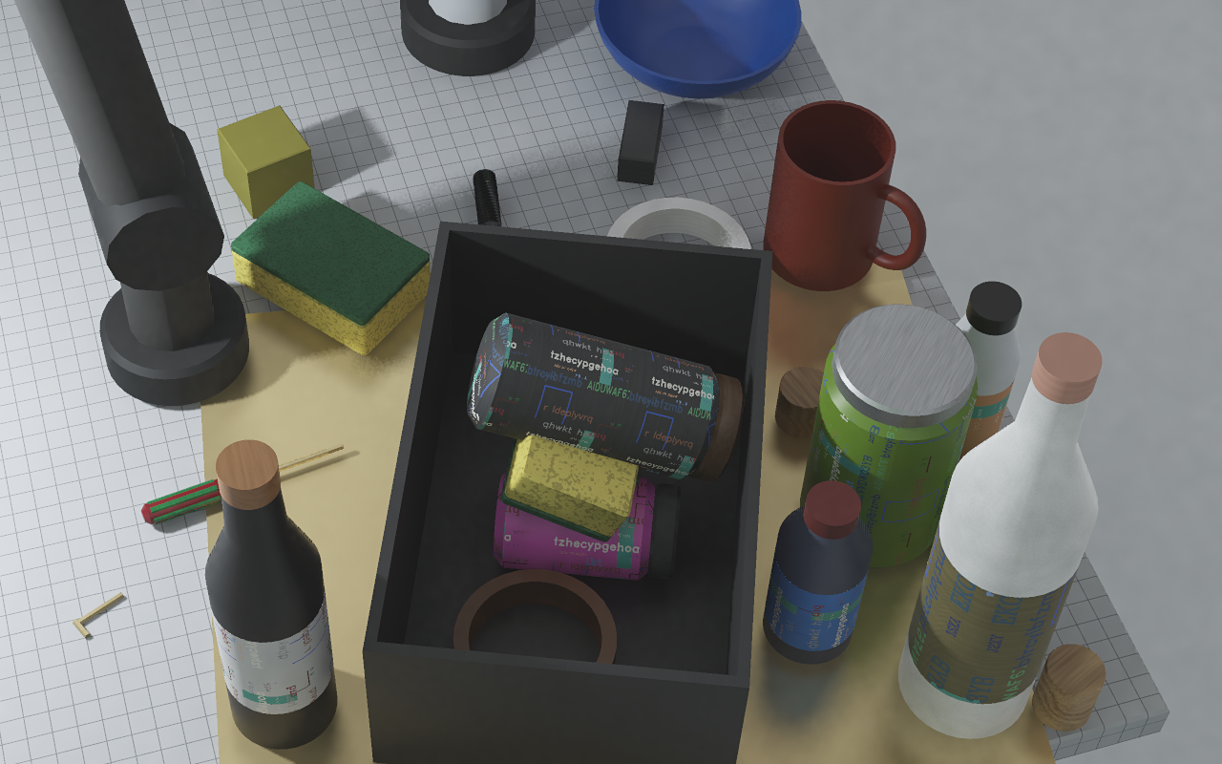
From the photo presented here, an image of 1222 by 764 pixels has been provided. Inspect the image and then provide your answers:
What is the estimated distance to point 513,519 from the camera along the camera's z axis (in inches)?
49.15

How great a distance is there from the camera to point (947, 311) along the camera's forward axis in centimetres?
143.6

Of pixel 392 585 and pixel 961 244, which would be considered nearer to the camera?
pixel 392 585

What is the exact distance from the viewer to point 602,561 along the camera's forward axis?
49.37 inches

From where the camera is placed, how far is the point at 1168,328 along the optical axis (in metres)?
2.496

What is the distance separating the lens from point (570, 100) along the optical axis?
1.543 m

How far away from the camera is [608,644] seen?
1235 millimetres

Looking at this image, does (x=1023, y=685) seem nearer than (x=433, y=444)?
Yes

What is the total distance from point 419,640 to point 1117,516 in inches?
49.42

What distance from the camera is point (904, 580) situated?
4.271ft

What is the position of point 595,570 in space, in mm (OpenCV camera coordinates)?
(-9, 109, 1261)

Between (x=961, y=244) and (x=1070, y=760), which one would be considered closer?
(x=1070, y=760)

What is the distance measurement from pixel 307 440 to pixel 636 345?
214mm

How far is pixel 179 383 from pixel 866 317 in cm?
42.7

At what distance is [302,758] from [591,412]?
0.252 meters

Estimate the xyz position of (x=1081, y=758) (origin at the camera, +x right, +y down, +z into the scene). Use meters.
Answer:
(0.465, 0.372, 2.148)

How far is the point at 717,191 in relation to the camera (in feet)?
4.903
